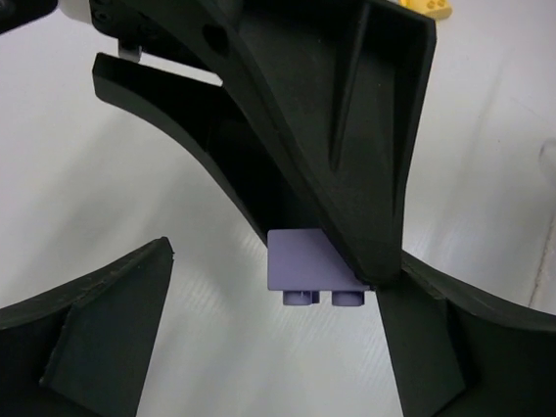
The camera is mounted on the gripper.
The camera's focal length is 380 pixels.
The camera sees the point at (551, 124) at a depth of 45 centimeters.
The depth gap between the point at (355, 120) and the farther point at (431, 7) is 33 centimeters.
From where the picture was taken, the point at (337, 213) is about 11 centimeters away.
Comparing the point at (201, 350) and the point at (368, 24), the smaller distance from the camera belongs to the point at (368, 24).
Seen from the camera, the point at (2, 272) lies at a depth of 30 centimeters.
The point at (551, 124) and the point at (431, 7) sit about 20 centimeters from each other.
